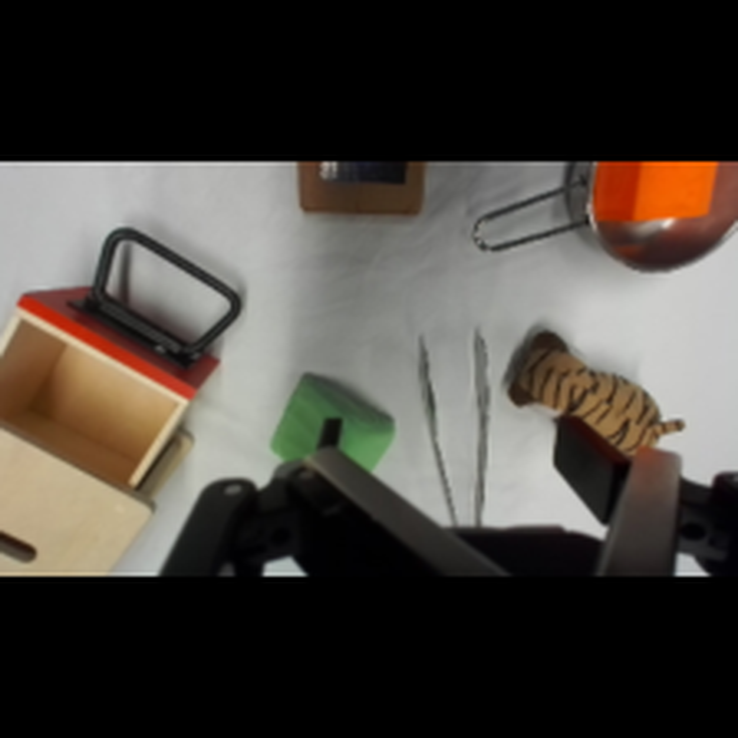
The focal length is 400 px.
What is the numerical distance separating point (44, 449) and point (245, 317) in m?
0.169

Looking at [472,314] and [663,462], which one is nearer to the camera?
[663,462]

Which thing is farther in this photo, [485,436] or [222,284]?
[485,436]

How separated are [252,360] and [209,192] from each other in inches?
5.54

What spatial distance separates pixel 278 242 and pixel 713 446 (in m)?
0.509

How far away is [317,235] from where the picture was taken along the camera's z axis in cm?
33.1

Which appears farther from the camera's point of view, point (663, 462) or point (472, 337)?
point (472, 337)

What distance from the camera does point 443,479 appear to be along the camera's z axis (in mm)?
421

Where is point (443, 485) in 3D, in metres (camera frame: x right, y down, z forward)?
(0.077, 0.120, 0.424)

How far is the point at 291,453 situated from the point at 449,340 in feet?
0.590

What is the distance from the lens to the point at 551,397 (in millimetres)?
348

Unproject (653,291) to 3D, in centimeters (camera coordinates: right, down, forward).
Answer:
(26.8, -7.8, 37.6)

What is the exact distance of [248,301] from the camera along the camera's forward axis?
34.3 cm

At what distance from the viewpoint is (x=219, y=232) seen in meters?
0.323

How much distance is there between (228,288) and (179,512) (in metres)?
0.244

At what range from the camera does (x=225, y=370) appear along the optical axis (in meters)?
0.362

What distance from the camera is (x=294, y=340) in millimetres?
359

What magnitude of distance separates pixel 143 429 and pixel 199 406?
5.4 centimetres

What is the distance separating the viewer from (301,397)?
363 mm

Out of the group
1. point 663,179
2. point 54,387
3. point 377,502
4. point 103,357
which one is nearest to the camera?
point 377,502

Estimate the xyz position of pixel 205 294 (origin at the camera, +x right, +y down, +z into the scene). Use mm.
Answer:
(-140, -67, 338)

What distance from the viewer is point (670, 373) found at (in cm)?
40.7

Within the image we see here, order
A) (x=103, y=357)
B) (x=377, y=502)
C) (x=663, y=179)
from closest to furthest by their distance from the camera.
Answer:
(x=377, y=502), (x=103, y=357), (x=663, y=179)
